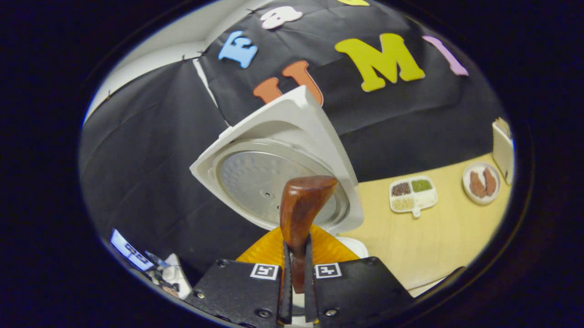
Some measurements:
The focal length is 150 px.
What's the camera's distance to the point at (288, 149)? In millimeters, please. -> 120 mm
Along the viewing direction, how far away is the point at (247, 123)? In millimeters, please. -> 107 mm
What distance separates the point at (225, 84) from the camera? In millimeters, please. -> 573 mm
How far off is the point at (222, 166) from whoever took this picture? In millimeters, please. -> 167 mm
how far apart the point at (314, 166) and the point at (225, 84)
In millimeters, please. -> 750 mm
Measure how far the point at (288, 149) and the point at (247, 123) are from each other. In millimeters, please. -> 41 mm
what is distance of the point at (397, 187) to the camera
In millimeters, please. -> 420 mm
